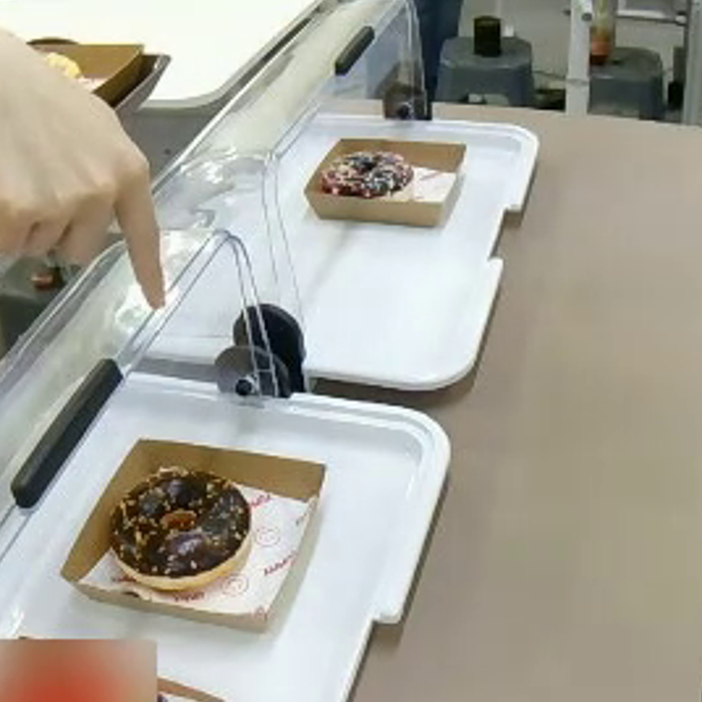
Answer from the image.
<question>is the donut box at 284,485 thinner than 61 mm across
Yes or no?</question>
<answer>No</answer>
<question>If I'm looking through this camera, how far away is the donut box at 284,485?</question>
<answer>Its depth is about 646 mm.</answer>
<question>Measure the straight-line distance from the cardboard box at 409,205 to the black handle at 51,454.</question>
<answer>Around 555 mm, point to point.</answer>
